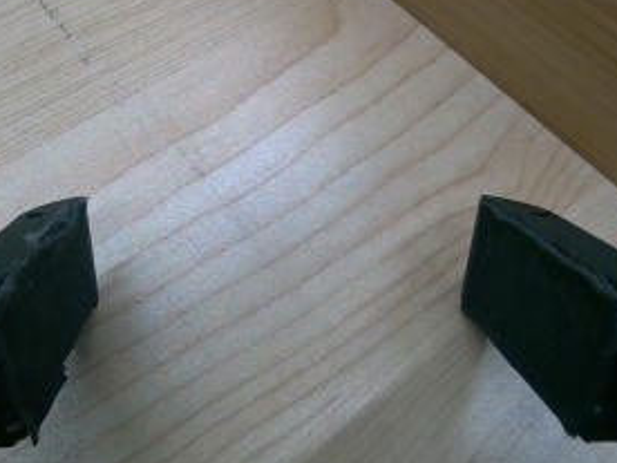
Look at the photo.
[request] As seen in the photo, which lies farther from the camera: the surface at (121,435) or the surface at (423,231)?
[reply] The surface at (423,231).
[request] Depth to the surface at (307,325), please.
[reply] 0.099 meters.
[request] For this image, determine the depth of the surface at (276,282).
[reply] 0.102 meters.
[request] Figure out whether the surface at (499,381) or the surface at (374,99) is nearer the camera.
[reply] The surface at (499,381).
